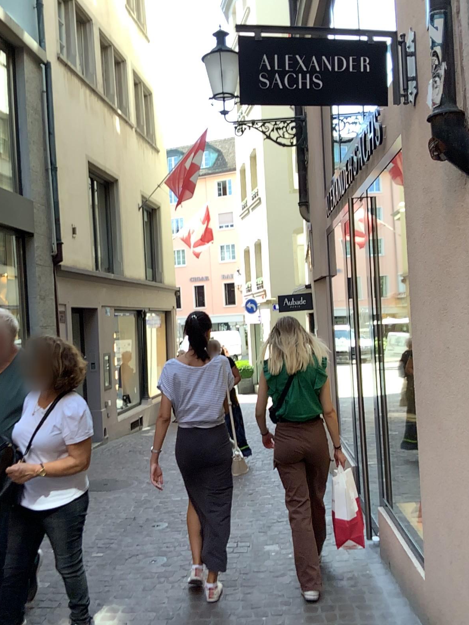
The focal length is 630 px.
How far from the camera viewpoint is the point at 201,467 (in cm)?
374

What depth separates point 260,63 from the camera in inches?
106

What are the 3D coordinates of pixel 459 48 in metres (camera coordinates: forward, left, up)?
(2.15, -0.77, 0.90)

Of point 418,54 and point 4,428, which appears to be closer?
point 418,54

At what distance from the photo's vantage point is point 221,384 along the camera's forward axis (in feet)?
12.3

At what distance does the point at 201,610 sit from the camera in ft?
11.4

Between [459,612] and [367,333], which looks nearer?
[459,612]

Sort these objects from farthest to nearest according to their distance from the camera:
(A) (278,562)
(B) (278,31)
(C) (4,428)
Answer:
(A) (278,562)
(C) (4,428)
(B) (278,31)

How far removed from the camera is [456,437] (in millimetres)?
2500

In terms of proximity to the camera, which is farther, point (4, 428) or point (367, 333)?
point (367, 333)

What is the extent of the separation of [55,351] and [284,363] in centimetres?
137

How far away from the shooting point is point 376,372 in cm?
448

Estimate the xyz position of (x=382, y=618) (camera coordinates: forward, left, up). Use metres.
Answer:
(3.22, -0.76, -1.57)

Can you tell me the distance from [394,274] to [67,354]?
2.32 m

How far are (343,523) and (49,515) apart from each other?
1.70 metres

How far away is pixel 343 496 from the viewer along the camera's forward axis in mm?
3732

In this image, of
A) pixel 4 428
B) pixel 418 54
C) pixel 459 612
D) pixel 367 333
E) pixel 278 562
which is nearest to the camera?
pixel 418 54

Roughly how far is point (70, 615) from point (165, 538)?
1638mm

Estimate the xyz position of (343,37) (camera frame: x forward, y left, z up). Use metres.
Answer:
(2.80, -0.48, 1.22)

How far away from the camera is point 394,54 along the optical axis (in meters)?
2.83

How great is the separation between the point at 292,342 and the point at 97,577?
6.75 feet

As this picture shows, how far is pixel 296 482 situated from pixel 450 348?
1.50 meters

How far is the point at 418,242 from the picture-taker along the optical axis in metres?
2.91
